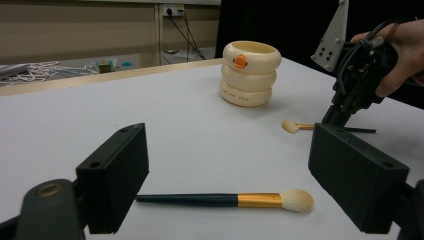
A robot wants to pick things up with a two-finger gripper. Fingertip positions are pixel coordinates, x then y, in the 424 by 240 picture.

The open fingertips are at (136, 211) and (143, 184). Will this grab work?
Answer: No

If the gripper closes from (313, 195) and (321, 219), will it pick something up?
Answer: No

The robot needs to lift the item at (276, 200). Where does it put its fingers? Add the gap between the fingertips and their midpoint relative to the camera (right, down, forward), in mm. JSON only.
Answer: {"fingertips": [[225, 189], [227, 217]], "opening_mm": 33, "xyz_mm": [15, 85, 224]}

